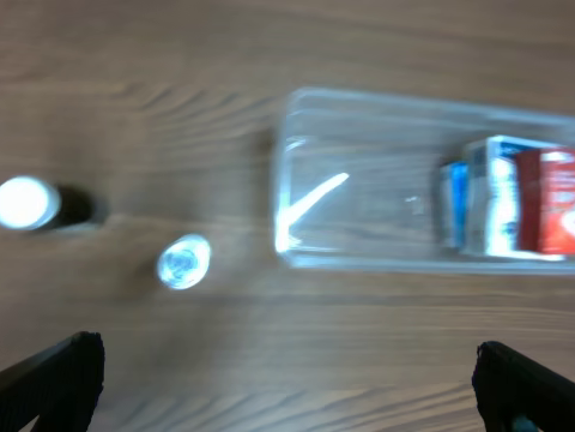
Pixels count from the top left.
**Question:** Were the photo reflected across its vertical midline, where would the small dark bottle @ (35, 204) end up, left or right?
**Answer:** right

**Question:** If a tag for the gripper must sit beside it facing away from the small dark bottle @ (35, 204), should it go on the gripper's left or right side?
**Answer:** right

